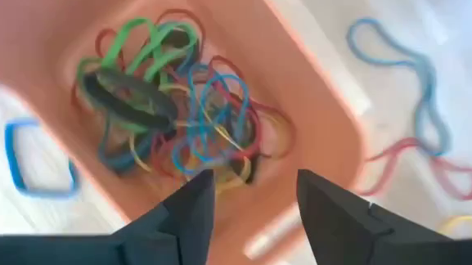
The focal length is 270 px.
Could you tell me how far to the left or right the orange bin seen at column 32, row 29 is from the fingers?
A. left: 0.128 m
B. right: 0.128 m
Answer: A
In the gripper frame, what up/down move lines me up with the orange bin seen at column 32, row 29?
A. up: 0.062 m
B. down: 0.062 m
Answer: A
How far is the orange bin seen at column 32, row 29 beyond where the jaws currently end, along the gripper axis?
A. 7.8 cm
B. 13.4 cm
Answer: A
